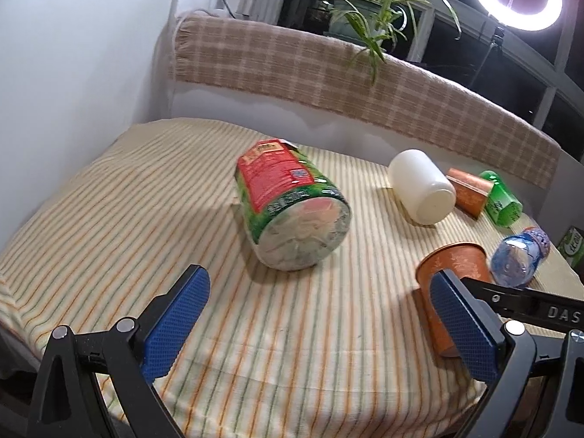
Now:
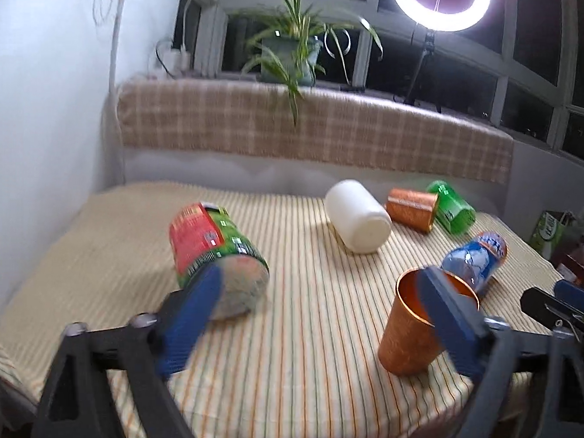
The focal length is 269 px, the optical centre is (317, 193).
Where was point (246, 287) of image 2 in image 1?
[322, 235]
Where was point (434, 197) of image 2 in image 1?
[490, 184]
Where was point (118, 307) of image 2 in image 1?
[161, 243]
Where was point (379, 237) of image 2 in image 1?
[443, 210]
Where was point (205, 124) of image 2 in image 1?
[271, 69]
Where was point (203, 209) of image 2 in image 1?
[283, 145]
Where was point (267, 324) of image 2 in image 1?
[335, 281]
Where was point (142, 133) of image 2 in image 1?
[199, 68]
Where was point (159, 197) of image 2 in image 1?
[211, 134]
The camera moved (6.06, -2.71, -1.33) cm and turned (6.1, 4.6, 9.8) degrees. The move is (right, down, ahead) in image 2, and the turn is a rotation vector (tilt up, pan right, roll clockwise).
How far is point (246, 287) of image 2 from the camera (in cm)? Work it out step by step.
Same point in image 1: (322, 235)
Lens distortion: too large to triangulate
Depth: about 22.3 cm
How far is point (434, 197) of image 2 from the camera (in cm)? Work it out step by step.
Same point in image 1: (490, 184)
Lens distortion: too large to triangulate
Depth: about 41.9 cm
